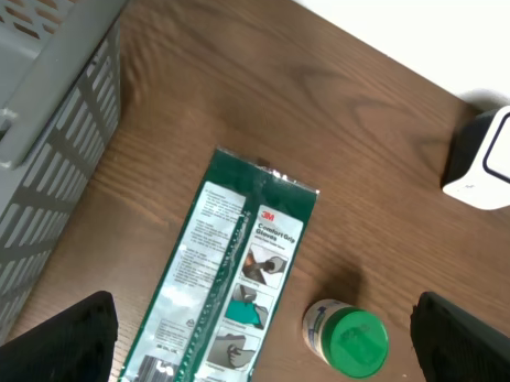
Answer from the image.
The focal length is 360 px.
Q1. Between the small green-lidded jar and the grey basket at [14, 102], which lies closer to the gripper fingers?
A1. The grey basket.

Q2. Looking down from my wrist, is the green packet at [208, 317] off to my left?
A2. Yes.

Q3. Need the vertical delta between the gripper's pointing axis and the green packet in gripper coordinates. Give it in centimetres.
A3. 23.1 centimetres down.

